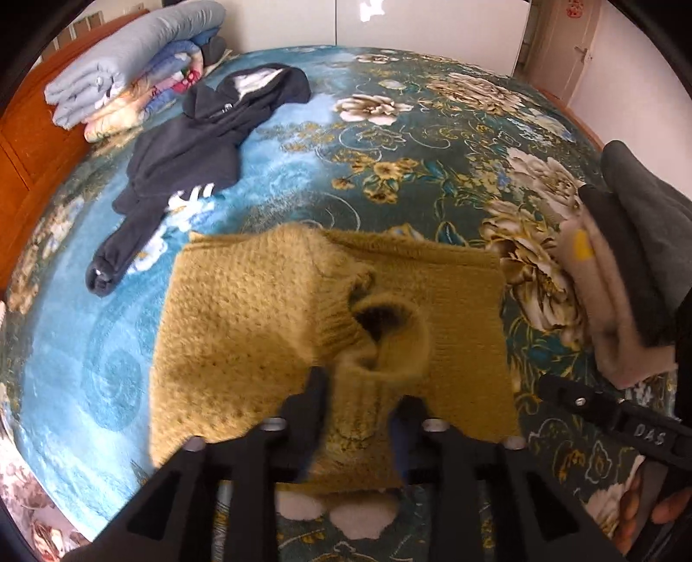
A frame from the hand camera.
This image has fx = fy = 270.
Between the dark hoodie at (190,151) and the spot at (199,371), the greater distance from the camera belongs to the dark hoodie at (190,151).
The distance from the camera to the floral bedspread at (389,143) is 0.37m.
The spot at (290,448) is at a depth of 0.07m.
The dark hoodie at (190,151) and the floral bedspread at (389,143) are 0.32m apart.
The estimated depth of the spot at (485,165) from the camera is 0.35m.
The spot at (290,448) and the spot at (199,371) sit about 0.11m from each other.
The range from the camera to the spot at (531,359) is 0.22m.
